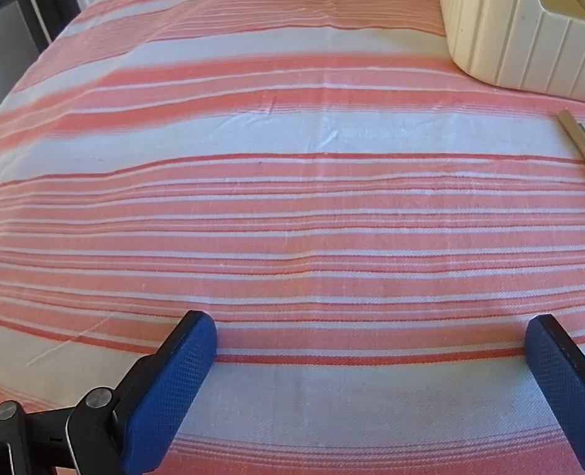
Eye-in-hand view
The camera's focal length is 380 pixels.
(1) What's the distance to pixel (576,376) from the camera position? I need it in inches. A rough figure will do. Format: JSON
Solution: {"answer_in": 3}
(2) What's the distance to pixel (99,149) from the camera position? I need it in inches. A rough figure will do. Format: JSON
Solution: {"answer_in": 7}
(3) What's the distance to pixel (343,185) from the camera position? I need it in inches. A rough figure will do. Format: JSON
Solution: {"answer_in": 6}
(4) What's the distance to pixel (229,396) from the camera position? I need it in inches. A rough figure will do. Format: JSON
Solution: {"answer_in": 4}
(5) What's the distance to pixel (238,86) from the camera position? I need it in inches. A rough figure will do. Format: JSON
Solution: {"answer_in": 7}
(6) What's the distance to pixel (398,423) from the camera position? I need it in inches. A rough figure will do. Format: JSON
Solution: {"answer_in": 4}
